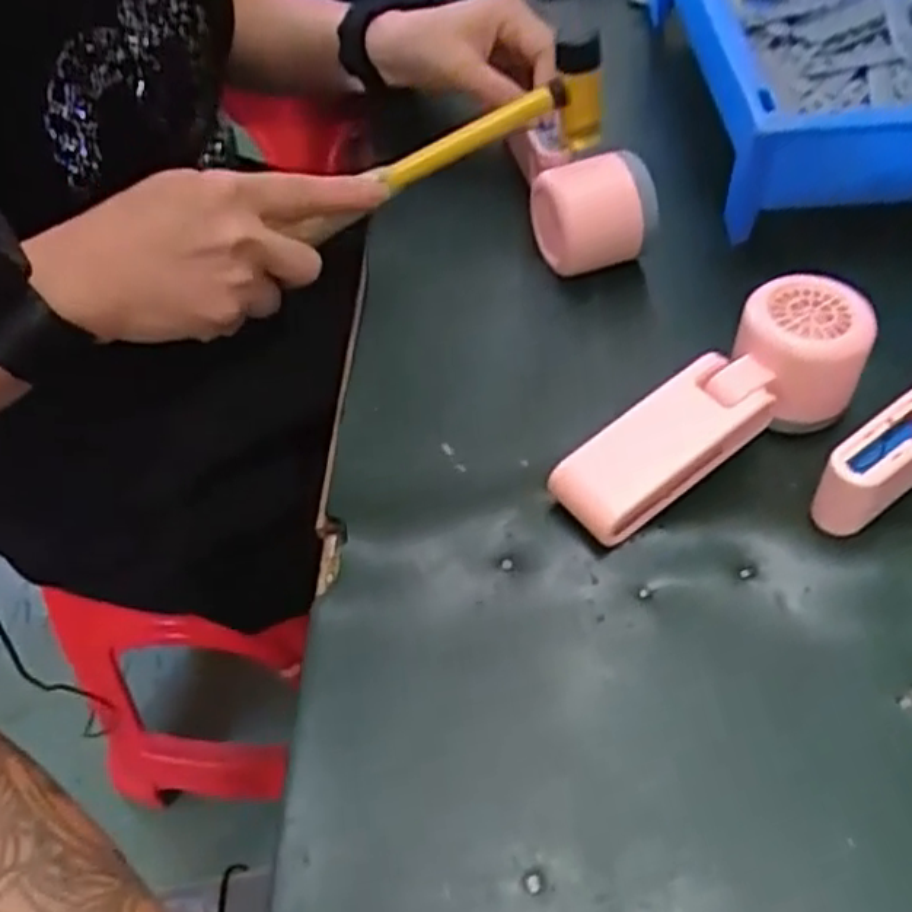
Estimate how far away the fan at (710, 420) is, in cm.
41.9
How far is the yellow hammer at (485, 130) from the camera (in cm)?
47.1
